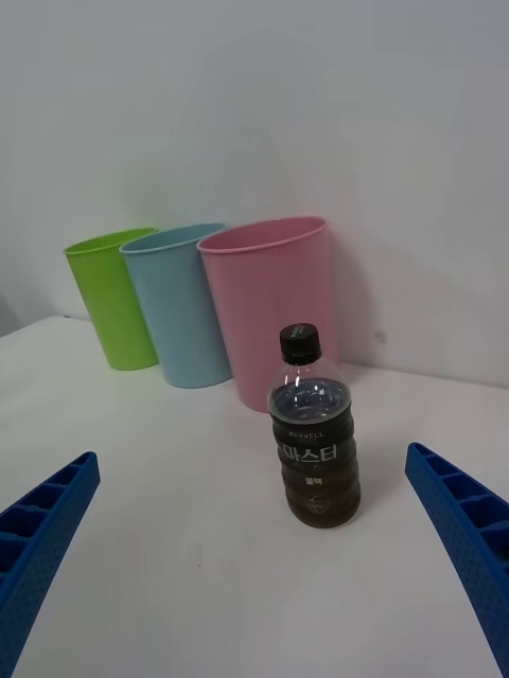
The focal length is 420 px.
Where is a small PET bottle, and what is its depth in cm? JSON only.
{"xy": [312, 444], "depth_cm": 32.7}
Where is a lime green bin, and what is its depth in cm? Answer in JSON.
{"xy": [110, 295], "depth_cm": 68.0}
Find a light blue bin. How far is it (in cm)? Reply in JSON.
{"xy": [182, 301], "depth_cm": 57.9}
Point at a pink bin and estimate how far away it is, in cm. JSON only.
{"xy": [275, 308], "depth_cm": 47.6}
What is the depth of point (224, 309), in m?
0.50
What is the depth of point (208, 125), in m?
0.60
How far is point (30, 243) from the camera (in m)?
1.07
